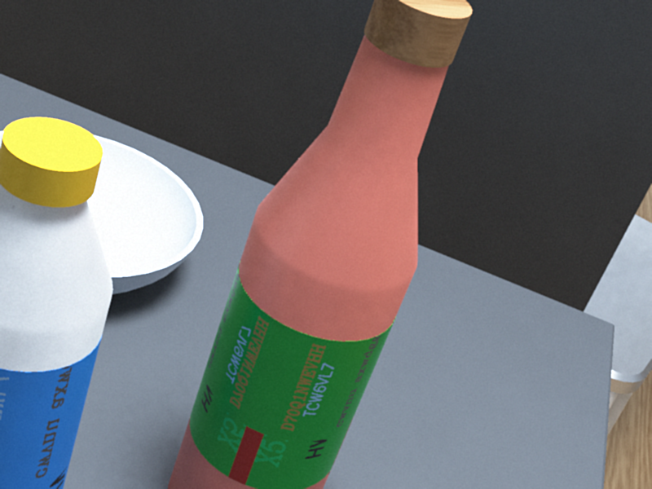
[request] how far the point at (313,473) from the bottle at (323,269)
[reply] 0.097 m
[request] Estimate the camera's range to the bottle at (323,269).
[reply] 0.382 m
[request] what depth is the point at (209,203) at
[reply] 0.665 m
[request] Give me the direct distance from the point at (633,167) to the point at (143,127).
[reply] 0.370 m
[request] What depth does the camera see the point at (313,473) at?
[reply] 0.439 m
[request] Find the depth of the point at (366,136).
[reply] 0.371 m
